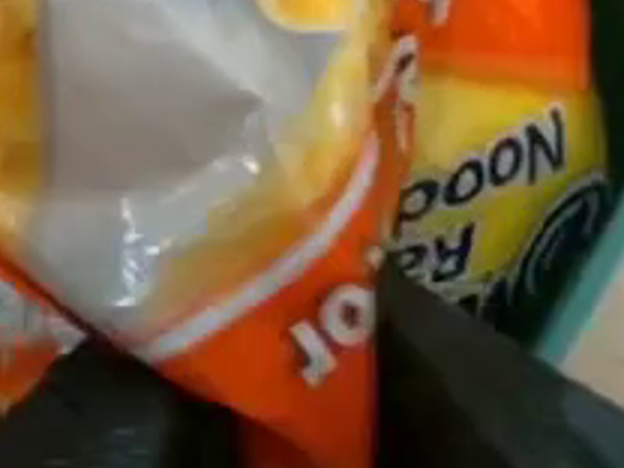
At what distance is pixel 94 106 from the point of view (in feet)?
0.25

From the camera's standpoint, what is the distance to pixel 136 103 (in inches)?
3.00

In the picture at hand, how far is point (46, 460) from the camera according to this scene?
2.52 inches

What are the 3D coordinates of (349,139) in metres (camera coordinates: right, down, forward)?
(0.003, -0.008, 0.079)

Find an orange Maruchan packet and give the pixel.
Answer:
[151, 34]

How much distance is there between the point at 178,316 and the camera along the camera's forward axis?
7.6cm

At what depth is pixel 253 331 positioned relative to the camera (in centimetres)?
7.7

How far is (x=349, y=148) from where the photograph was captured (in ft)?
0.26

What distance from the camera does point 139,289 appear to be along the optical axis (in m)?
0.08

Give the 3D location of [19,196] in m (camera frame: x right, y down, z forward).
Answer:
(-0.024, -0.003, 0.077)

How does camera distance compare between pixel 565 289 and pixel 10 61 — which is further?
pixel 565 289

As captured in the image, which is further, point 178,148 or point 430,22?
point 430,22

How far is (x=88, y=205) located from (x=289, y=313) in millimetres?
18

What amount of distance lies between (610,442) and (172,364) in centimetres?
3.2

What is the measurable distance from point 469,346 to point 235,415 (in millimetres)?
21

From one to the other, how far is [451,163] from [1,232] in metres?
0.06

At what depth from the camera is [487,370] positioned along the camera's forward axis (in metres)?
0.08
